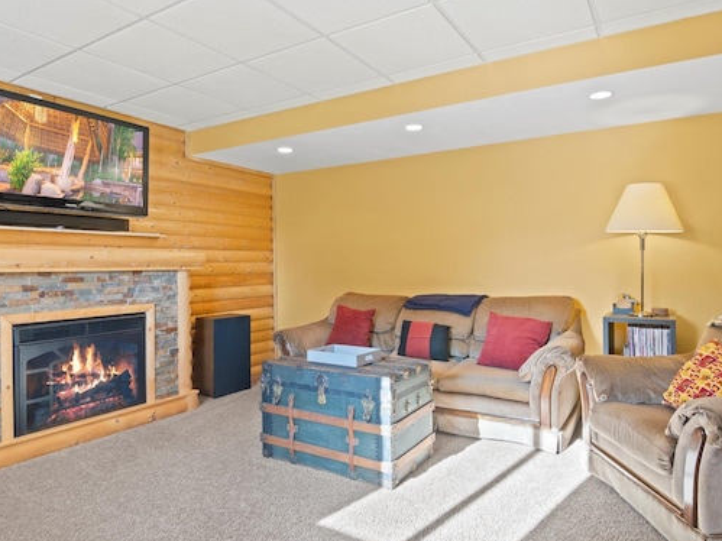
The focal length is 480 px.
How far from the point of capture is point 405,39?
8.95 ft

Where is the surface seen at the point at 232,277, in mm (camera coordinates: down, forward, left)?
(68, 5137, 1348)

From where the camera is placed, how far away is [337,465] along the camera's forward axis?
281 cm

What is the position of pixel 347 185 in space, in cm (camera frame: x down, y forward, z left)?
(-90, 513, 13)

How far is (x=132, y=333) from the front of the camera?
3.81 metres

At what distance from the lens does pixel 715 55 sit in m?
2.42

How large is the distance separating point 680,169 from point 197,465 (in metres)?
3.91

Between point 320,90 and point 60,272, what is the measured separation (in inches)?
86.5

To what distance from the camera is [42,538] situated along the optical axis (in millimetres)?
2240

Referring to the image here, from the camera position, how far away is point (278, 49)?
2878 millimetres

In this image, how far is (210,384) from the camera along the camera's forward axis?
4491mm

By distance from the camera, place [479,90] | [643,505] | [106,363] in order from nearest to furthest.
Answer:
[643,505]
[479,90]
[106,363]

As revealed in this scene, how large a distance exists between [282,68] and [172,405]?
2.77 m

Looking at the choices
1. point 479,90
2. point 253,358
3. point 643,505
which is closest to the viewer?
point 643,505

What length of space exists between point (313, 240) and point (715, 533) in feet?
14.0

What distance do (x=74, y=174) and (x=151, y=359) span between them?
1.51m

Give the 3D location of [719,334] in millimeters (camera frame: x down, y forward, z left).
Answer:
(364, 2668, -2033)

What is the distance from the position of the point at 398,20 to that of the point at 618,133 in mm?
2179

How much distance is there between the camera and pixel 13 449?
121 inches

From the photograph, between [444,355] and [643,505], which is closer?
[643,505]

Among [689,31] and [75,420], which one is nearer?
[689,31]

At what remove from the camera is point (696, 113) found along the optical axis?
3.36 metres
